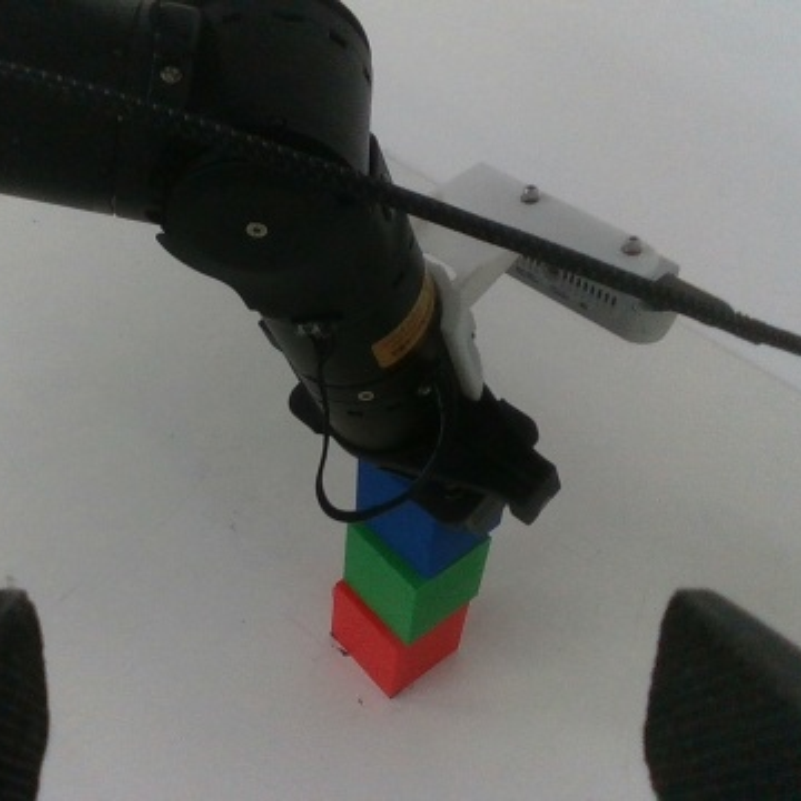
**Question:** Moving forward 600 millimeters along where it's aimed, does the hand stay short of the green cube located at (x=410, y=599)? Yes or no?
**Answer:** No

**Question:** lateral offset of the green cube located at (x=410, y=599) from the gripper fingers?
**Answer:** 46 millimeters right

